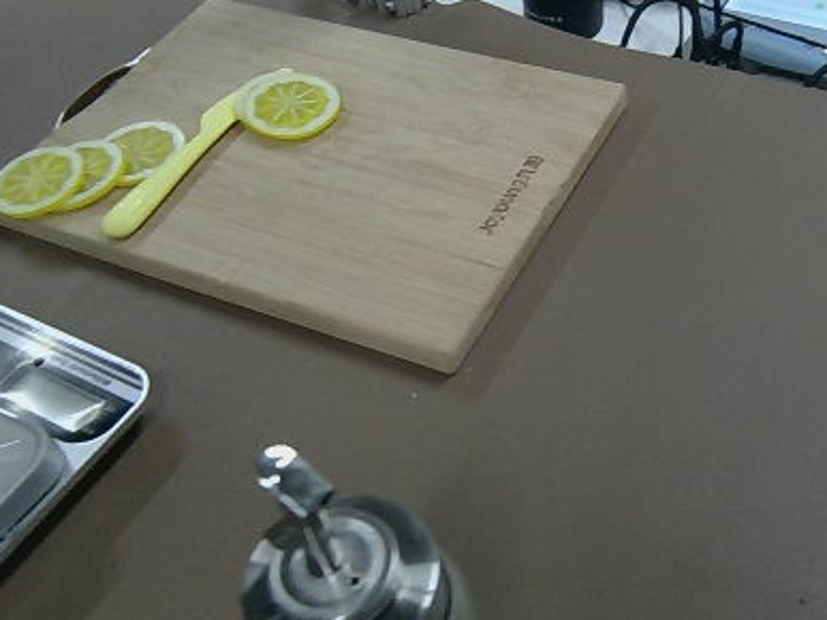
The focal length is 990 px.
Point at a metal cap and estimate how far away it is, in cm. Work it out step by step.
Location: (347, 578)
Edges: (248, 566), (449, 593)
Apparent size = sqrt((449 - 248)^2 + (593 - 566)^2) = 203 px
True size ≈ 5.2 cm
Depth = focal length * true size / apparent size = 990 * 5.2 / 203 = 25.4 cm
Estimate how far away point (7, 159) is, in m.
0.640
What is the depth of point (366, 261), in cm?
53.7
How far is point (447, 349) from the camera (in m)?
0.494
